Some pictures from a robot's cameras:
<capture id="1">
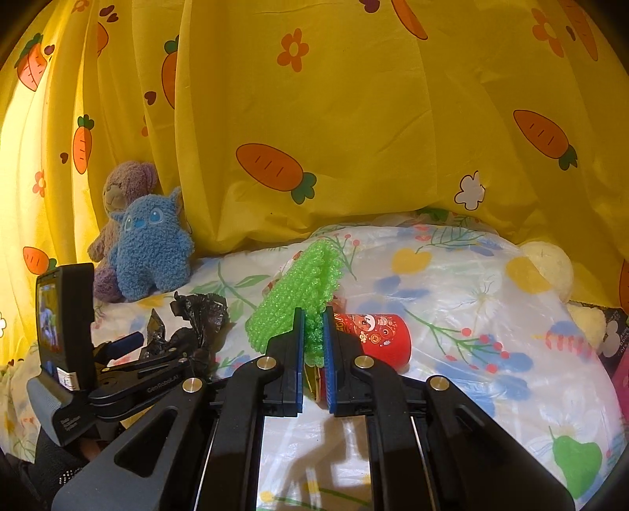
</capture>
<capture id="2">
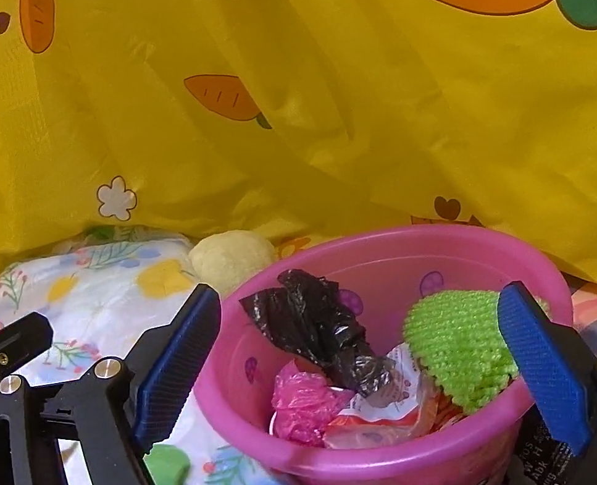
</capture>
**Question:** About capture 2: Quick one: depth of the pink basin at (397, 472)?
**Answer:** Somewhere near 12.7 centimetres.

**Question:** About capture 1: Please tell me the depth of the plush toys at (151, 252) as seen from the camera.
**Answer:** I'd estimate 37.3 centimetres.

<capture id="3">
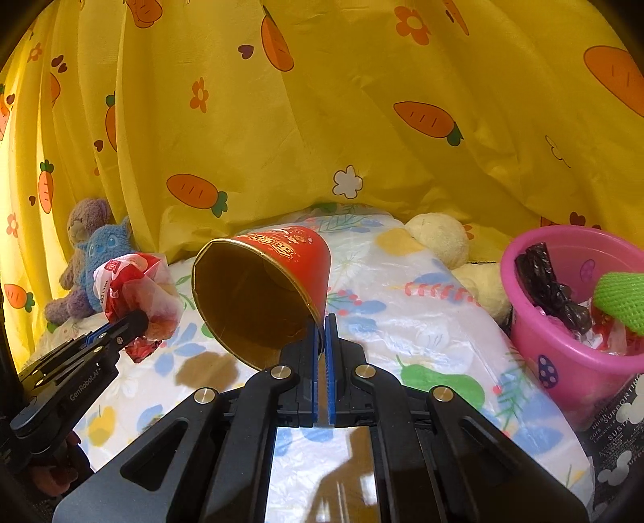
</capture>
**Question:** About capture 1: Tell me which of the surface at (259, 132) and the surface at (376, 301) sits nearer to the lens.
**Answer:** Looks like the surface at (376, 301).

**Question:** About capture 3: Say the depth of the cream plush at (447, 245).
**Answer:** It's 38.8 centimetres away.

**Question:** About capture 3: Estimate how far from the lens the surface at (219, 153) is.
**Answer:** It's about 45.3 centimetres away.

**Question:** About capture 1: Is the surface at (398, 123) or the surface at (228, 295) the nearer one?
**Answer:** The surface at (398, 123) is nearer.

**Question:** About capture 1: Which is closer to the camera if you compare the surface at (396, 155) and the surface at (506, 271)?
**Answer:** The surface at (506, 271) is closer to the camera.

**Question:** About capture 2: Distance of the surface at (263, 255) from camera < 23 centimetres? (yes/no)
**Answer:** no

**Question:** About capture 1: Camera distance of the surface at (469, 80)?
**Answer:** 27.1 centimetres or so.

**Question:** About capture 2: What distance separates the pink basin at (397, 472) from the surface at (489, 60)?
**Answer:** That's roughly 25.1 centimetres.

